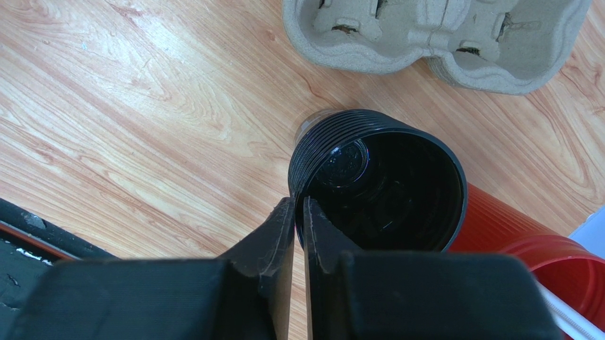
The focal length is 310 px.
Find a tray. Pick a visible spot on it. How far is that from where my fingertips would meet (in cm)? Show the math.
Where the fingertips would meet: at (297, 204), depth ≈ 14.9 cm
Tray: at (341, 62), depth ≈ 20.7 cm
Ahead = object depth − fingertip depth = 20.7 − 14.9 = 5.8 cm
Right of the fingertips ≈ 2.9 cm
Down from the fingertips ≈ -8.9 cm
Distance = √(ahead² + right² + down²) = √(5.8² + 2.9² + (-8.9)²) = 11.0 cm
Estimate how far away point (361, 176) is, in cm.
21.8
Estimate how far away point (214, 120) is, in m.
0.272
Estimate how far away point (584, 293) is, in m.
0.216
